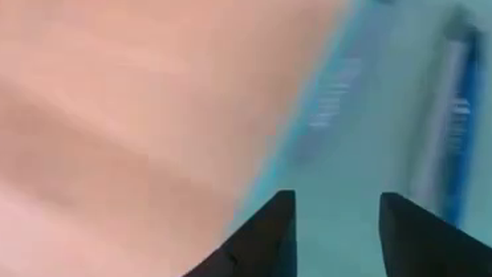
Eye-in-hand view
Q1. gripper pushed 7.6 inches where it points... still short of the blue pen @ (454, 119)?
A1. No.

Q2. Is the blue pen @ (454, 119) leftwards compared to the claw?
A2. No.

